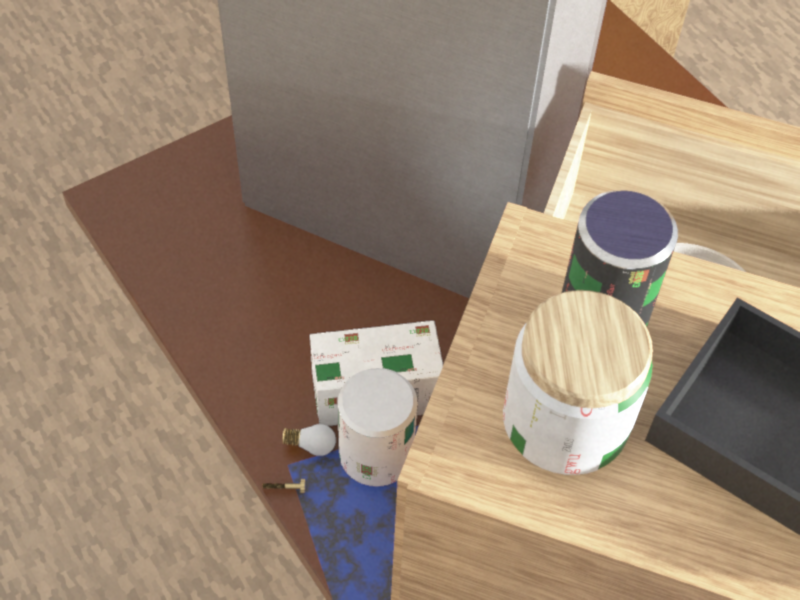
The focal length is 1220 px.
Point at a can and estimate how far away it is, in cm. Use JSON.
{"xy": [622, 249], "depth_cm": 79.8}
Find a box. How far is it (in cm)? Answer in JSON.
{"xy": [370, 352], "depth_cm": 120.9}
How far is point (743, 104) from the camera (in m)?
2.790
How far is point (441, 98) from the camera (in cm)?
111.3
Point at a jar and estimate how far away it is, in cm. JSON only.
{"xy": [577, 382], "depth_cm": 76.0}
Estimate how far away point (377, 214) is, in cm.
129.7
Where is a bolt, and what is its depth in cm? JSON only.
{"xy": [286, 486], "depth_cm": 119.4}
